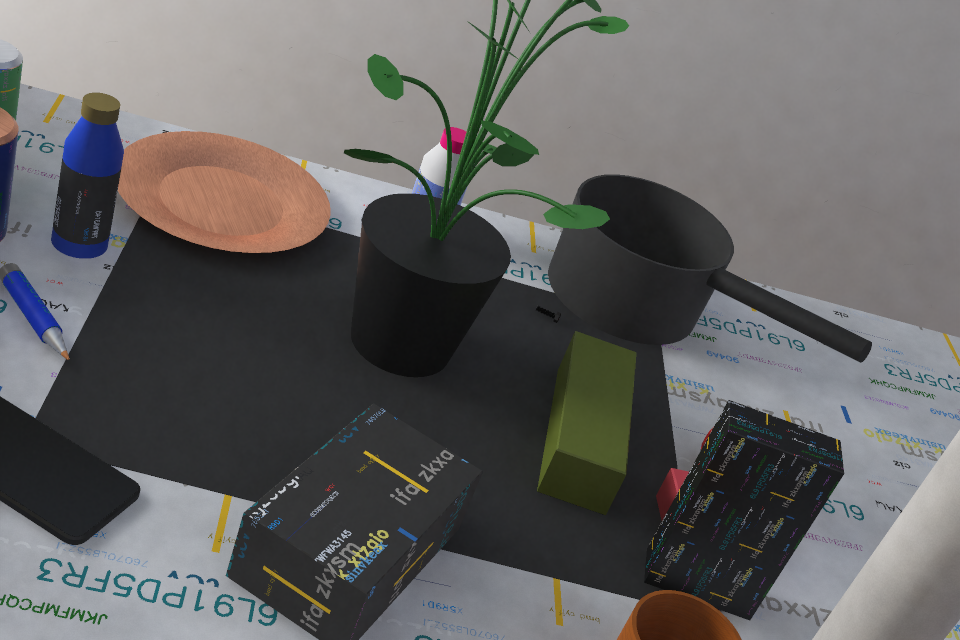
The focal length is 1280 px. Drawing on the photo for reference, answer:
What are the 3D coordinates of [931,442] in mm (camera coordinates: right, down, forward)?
(460, 125, 1302)

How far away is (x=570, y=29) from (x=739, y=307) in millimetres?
519

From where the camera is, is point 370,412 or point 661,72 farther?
point 661,72

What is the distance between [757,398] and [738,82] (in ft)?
1.600

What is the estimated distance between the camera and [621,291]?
1.247 m

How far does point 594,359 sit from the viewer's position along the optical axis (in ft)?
3.748

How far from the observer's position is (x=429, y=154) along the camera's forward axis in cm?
127.4

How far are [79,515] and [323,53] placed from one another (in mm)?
826

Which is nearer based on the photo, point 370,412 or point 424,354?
point 370,412

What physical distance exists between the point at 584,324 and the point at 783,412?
0.703 feet

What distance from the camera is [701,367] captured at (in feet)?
4.203

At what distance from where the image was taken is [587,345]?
3.796 ft

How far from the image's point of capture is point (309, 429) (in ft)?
3.371

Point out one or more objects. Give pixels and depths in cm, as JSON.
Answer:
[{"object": "bottle", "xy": [89, 180], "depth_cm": 106.8}, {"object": "marker", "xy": [33, 308], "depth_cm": 101.6}]

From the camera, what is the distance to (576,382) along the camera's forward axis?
110.6 cm

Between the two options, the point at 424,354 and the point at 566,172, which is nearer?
the point at 424,354

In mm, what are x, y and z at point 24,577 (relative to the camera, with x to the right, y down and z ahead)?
(-296, 167, 830)

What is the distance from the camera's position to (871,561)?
68.1cm
